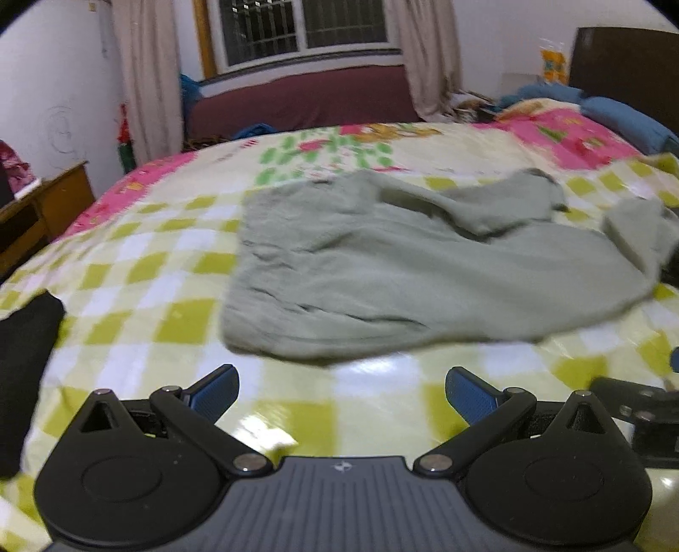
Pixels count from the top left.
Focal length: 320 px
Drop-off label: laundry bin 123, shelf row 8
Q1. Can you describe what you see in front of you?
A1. A grey piece of clothing or fabric is spread out on a bed with a yellow-and-white checked cover, and my two black gripper fingers with blue pads are in the foreground. Behind it are a floral-patterned cover, blue pillows and a dark headboard. At the back of the room there is a window with curtains on either side.

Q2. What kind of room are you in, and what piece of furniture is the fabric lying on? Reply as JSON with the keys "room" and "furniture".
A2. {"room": "bedroom", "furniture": "bed"}

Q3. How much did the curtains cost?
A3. Can't tell from a photo.

Q4. Depth of point (150, 146) minus depth of point (509, 193)? Round it. Tell me briefly.
A4. About 138 cm.

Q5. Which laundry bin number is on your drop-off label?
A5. The label says laundry bin 123.

